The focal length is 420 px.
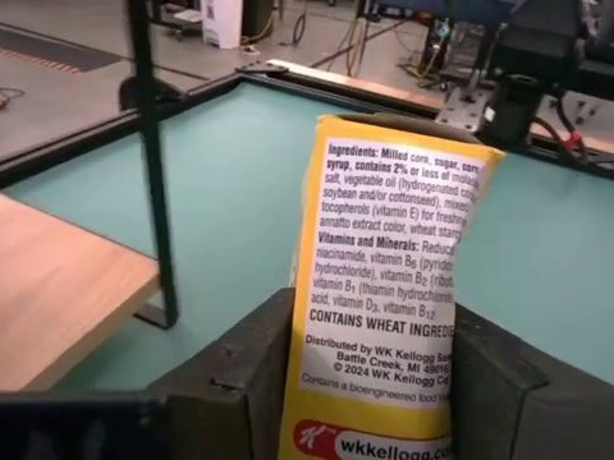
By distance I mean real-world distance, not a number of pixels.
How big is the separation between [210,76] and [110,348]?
3.32m

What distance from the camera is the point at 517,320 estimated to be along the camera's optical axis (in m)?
0.27

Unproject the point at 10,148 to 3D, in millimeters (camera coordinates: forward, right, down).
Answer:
(2062, -1455, -399)

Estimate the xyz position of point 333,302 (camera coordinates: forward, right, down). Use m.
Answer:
(0.081, 0.005, 0.014)

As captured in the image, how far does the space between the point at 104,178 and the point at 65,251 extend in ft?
0.52

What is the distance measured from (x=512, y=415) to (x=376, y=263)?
3.3cm

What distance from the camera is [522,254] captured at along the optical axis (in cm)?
33.4

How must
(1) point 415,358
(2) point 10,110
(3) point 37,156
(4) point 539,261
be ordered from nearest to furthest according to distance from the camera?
(1) point 415,358 → (4) point 539,261 → (3) point 37,156 → (2) point 10,110

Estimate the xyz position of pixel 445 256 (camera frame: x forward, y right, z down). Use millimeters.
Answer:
(78, 26, 5)

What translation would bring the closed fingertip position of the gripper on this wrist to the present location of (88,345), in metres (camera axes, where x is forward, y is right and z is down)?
(0.074, -0.109, 0.031)

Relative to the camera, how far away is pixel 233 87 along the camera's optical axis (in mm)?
579

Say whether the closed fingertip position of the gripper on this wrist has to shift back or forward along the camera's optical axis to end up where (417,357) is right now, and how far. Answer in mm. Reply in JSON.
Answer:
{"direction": "back", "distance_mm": 32}

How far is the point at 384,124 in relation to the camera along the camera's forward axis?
0.09 m

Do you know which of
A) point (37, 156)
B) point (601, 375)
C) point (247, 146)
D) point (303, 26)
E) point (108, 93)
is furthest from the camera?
point (303, 26)

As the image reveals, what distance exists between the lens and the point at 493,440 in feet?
0.21

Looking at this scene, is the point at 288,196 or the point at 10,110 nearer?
the point at 288,196

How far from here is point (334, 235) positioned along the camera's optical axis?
3.20 inches

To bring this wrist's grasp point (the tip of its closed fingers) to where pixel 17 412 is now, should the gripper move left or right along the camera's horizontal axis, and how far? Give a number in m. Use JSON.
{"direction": "left", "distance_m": 0.038}

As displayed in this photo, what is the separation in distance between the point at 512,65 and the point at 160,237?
1.409 ft

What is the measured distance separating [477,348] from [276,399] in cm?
3.8

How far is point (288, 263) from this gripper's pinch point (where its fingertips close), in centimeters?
19.2

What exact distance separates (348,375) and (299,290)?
19 mm

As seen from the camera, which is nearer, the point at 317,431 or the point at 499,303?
the point at 317,431

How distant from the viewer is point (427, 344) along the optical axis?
77mm

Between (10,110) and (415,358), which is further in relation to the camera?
(10,110)

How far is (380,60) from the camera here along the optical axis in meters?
4.00

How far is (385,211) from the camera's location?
0.259 ft
